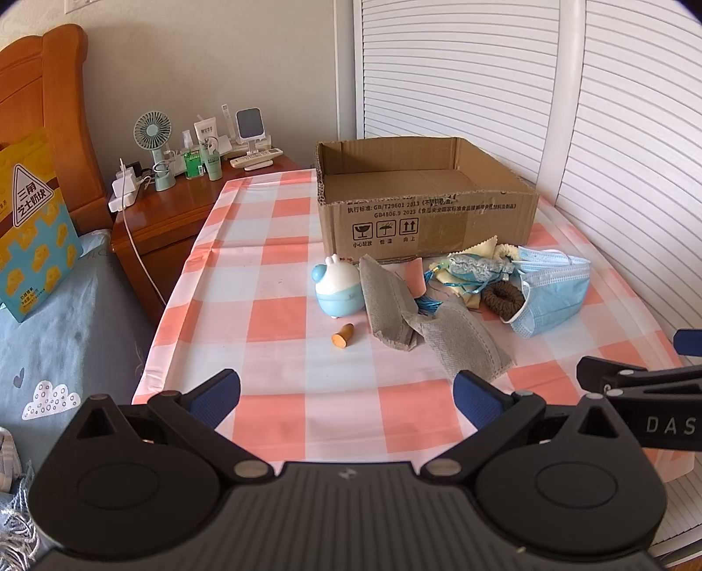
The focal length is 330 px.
Question: Of the two, the blue-and-white round toy @ 336,286 and the spot at pixel 594,214, which one is farther back?
Answer: the spot at pixel 594,214

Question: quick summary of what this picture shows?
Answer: A black gripper reaches toward a covered table holding an open cardboard box, a round toy, grey pouches, a face mask and other small items, with a bed and nightstand to the left.

Question: How far is the small fan @ 154,132 from the open cardboard box @ 421,211, in centimetres?
Answer: about 71.9 cm

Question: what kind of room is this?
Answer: a bedroom

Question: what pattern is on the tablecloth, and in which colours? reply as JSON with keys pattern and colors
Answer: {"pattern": "checked", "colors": ["pink", "white"]}

